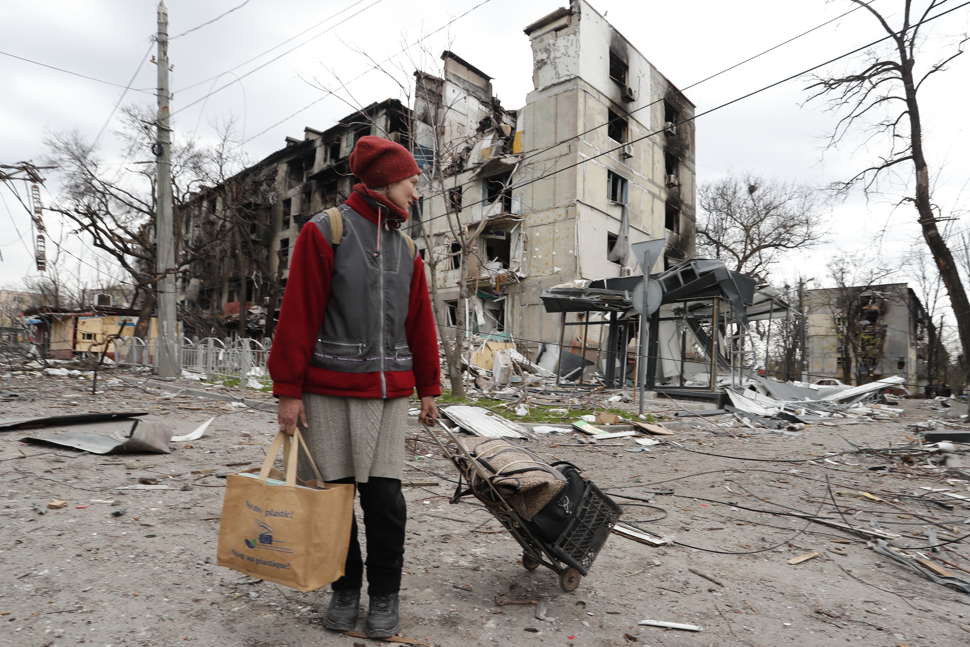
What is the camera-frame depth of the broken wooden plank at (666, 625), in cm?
239.6
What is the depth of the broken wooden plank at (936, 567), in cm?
318.9
